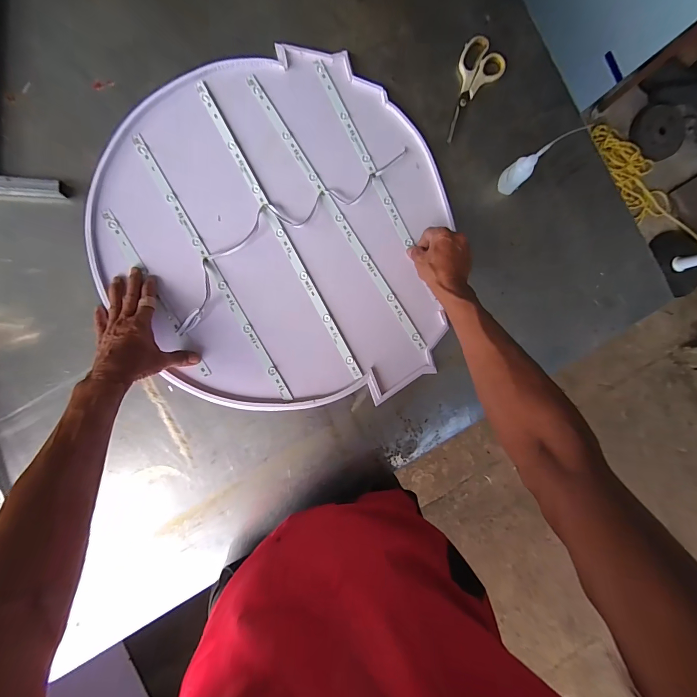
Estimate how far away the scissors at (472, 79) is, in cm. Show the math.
Opposite edges: (506, 63), (446, 140)
Physical size across the view: about 16.7 cm
Size in the image = sqrt((506 - 446)^2 + (140 - 63)^2) = 98 px
Focal length: about 350 px
Depth = focal length * physical size / size in the image = 350 * 16.7 / 98 = 59.6 cm
